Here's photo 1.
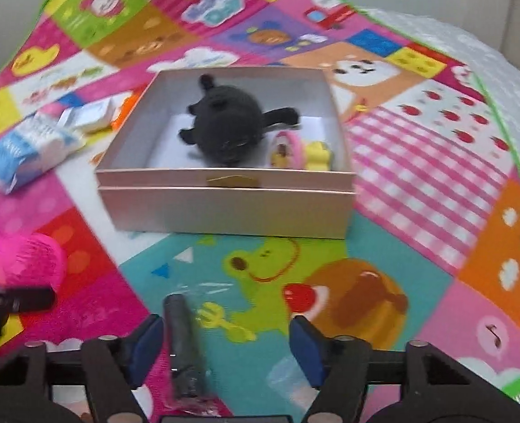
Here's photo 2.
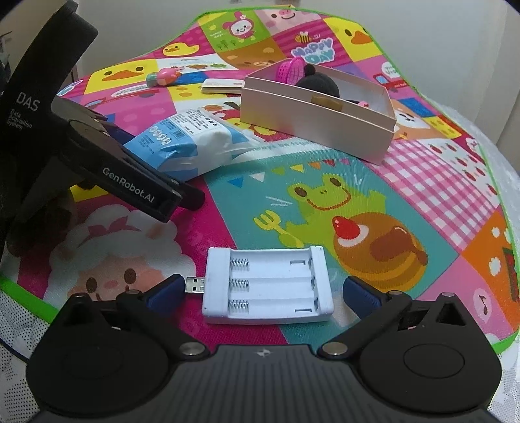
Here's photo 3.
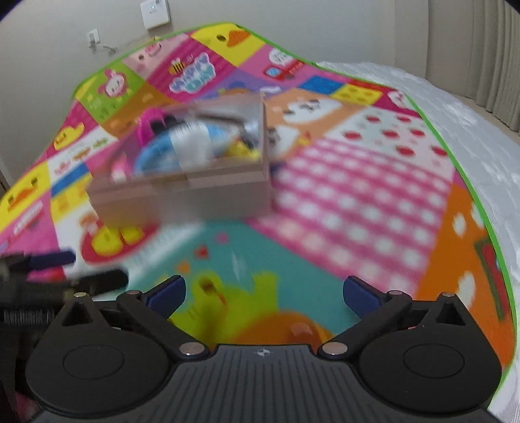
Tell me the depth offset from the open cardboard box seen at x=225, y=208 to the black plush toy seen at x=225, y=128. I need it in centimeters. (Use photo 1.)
By about 4.9 cm.
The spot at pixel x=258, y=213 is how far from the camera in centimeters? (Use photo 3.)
About 23.4 cm.
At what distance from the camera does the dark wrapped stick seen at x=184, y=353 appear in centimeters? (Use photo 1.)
I'd estimate 18.8 cm.
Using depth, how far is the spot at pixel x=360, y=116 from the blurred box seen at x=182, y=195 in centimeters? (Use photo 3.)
I get 34.7 cm.
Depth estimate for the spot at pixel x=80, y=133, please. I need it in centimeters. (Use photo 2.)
9.3 cm.
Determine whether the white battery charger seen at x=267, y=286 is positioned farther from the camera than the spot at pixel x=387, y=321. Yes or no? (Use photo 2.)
Yes
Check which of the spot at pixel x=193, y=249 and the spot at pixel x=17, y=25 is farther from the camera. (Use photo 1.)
That would be the spot at pixel x=17, y=25.
